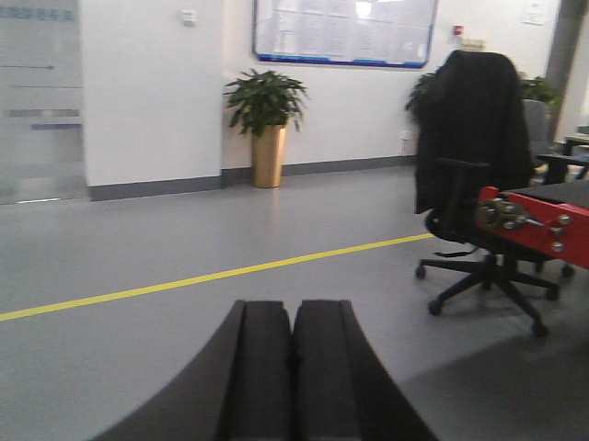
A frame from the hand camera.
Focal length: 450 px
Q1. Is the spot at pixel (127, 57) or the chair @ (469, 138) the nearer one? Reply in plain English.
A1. Of the chair @ (469, 138) and the spot at pixel (127, 57), the one nearer the lens is the chair @ (469, 138).

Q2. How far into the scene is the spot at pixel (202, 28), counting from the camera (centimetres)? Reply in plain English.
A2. From the viewpoint of this photo, the spot at pixel (202, 28) is 325.8 cm away.

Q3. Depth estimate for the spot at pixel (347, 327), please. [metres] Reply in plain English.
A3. The depth of the spot at pixel (347, 327) is 0.098 m.

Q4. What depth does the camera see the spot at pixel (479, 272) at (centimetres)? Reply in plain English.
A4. Looking through the camera, the spot at pixel (479, 272) is about 205.1 cm away.

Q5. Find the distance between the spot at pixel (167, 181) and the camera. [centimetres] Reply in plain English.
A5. Looking through the camera, the spot at pixel (167, 181) is about 345.0 cm away.

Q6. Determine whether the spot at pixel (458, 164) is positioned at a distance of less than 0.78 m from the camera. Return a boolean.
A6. false

